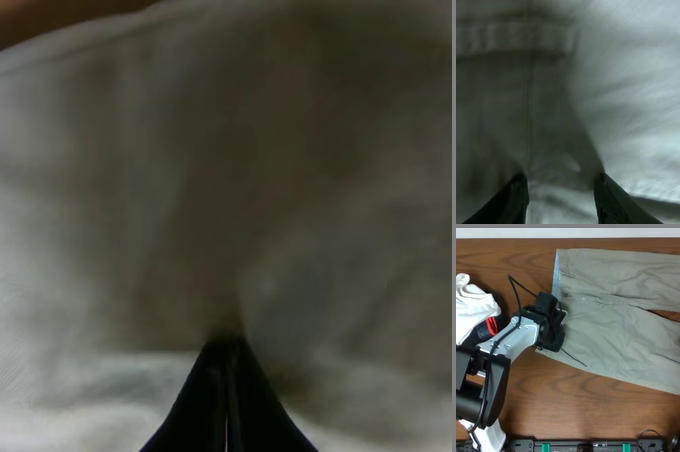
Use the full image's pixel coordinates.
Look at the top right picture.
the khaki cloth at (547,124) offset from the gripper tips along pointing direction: 0.013 m.
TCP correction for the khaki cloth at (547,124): 0.006 m to the left, 0.025 m up.
